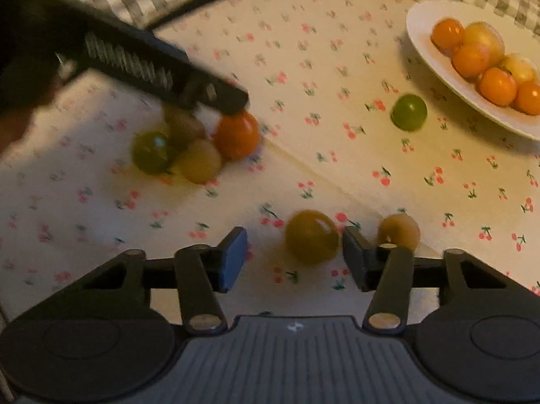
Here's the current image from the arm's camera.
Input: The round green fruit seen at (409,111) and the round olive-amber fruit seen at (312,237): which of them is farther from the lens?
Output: The round green fruit
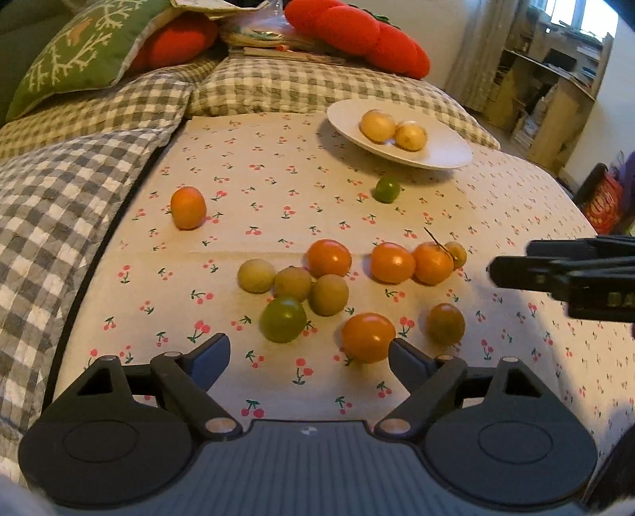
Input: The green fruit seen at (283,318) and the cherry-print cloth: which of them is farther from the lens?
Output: The cherry-print cloth
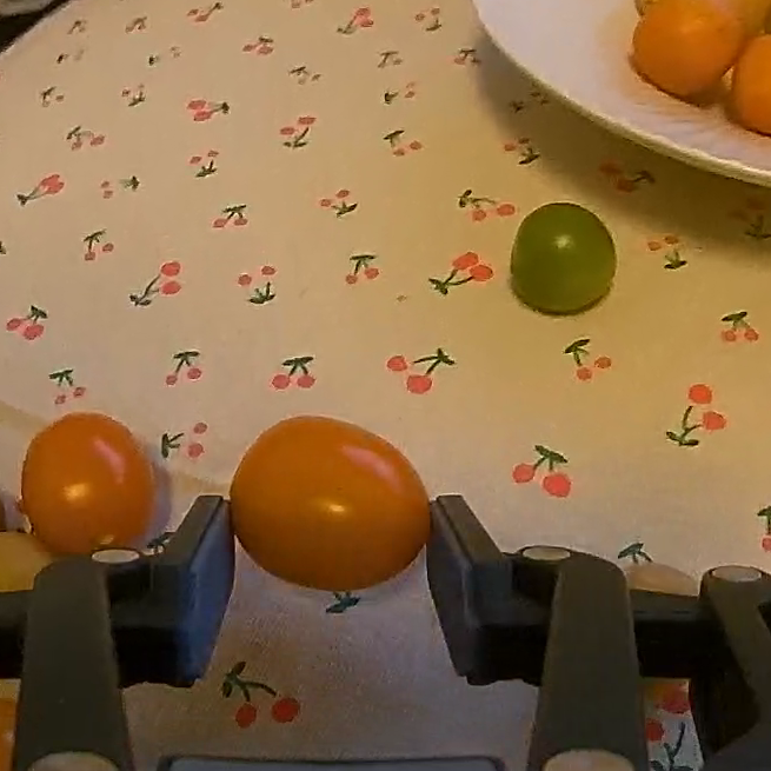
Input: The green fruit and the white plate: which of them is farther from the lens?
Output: The white plate
